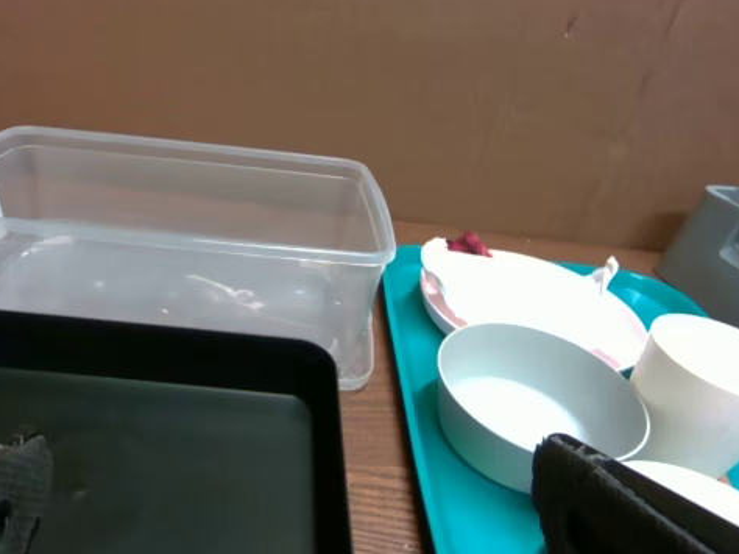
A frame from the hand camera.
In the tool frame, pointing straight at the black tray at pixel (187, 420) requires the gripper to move down.
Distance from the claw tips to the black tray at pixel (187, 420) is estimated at 9.2 in.
